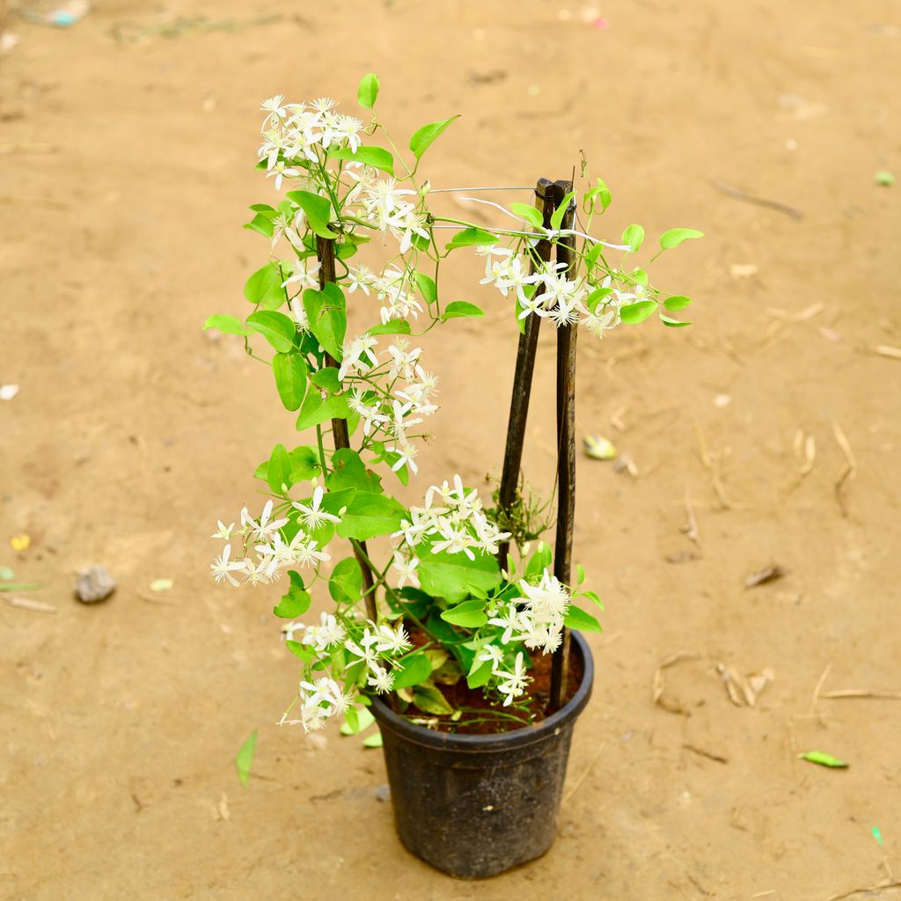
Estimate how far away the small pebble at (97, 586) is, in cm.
313.1
